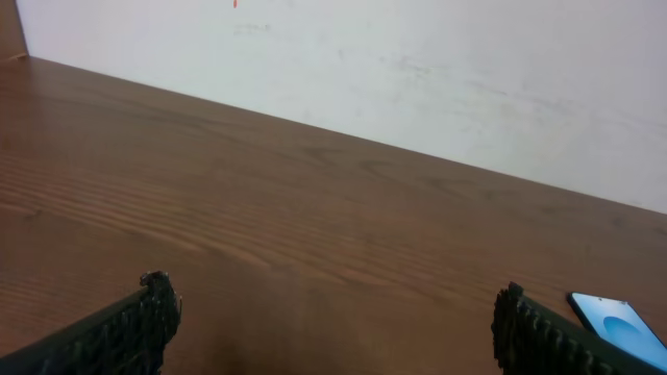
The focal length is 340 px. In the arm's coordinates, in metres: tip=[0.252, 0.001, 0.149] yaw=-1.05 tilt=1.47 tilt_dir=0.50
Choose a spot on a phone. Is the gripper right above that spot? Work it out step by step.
Phone: at (608, 316)
Spot straight below the gripper: below the image
Gap right in the image ≈ 0.335 m
Gap up in the image ≈ 0.168 m
Image right, in the arm's axes = (cos(yaw), sin(yaw)) = (cos(-1.05), sin(-1.05)) = (0.498, -0.867)
Image up, in the arm's axes = (-sin(yaw), cos(yaw)) = (0.867, 0.498)
Move = gap right · image right + gap up · image up = 0.335 · (0.498, -0.867) + 0.168 · (0.867, 0.498) = (0.312, -0.207) m
New position = tip + move = (0.252, 0.001) + (0.312, -0.207) = (0.564, -0.206) m
Length of the move = √(0.312² + (-0.207)²) = 0.374 m
Lined up (within 0.02 m)? 0.374 ≥ 0.02, so no
